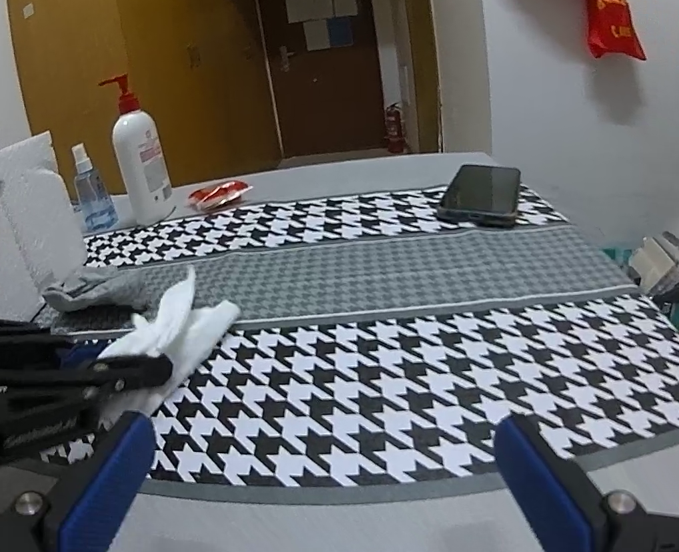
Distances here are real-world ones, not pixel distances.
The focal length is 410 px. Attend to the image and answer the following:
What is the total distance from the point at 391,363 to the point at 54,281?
1.146 feet

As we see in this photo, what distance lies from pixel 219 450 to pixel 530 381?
0.526 feet

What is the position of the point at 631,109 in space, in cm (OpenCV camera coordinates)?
(108.8, -63.3, 113.8)

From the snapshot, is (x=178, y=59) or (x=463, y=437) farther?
(x=178, y=59)

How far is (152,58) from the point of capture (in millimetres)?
1436

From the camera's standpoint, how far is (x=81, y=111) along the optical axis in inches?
52.67

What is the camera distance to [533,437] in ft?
0.296

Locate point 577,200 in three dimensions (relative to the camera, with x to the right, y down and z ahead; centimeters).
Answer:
(90.2, -29.4, 134.1)

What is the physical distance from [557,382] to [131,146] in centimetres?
48.5

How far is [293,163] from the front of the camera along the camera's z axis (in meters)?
3.721

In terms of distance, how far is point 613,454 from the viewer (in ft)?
0.465

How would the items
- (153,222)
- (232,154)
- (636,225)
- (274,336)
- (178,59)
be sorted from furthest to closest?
(232,154) > (178,59) > (636,225) > (153,222) > (274,336)

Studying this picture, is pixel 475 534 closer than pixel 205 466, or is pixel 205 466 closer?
pixel 475 534

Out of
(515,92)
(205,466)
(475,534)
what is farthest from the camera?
(515,92)

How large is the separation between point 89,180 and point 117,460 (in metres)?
0.533

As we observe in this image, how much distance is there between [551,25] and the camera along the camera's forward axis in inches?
40.80

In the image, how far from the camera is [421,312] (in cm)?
25.6

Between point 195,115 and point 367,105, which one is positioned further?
point 367,105

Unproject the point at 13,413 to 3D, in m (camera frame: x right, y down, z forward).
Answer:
(-0.119, 0.049, 0.108)

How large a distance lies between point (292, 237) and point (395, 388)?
21.5 cm

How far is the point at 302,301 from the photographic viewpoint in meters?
0.283

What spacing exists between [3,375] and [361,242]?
11.31 inches

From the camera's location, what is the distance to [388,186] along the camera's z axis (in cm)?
47.6
